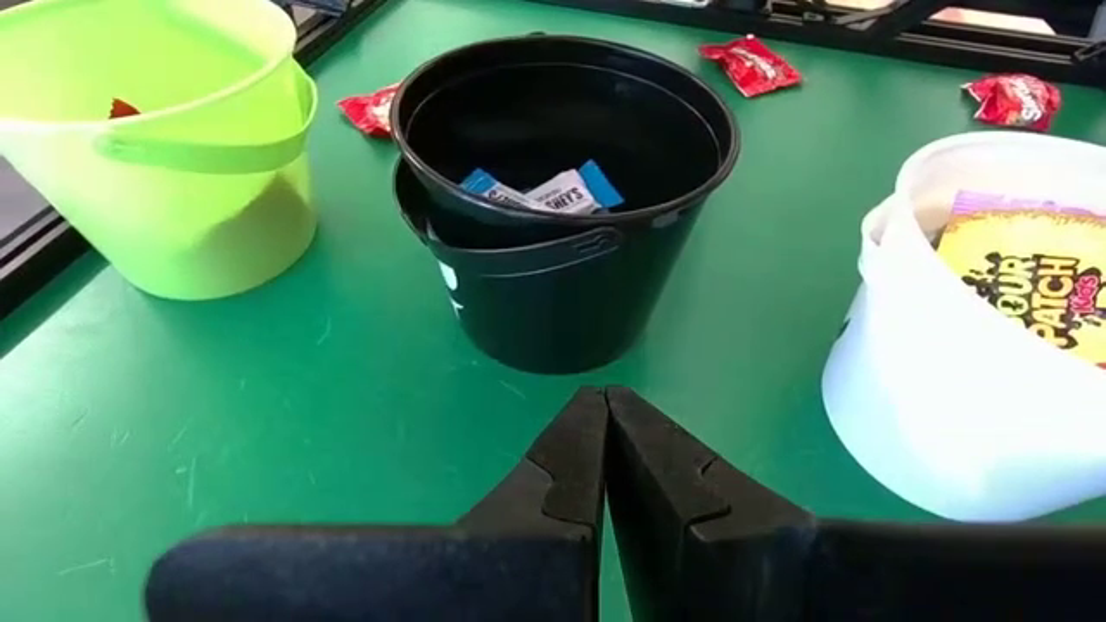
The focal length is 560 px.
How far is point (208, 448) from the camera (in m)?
0.25
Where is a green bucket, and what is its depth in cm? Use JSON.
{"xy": [178, 182], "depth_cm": 24.5}
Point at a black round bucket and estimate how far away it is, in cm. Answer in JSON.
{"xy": [521, 106], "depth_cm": 29.7}
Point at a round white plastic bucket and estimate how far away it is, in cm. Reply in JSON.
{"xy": [965, 412], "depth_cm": 20.0}
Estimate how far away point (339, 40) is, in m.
0.52
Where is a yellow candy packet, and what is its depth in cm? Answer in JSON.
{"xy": [1023, 247], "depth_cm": 21.2}
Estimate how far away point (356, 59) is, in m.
0.50
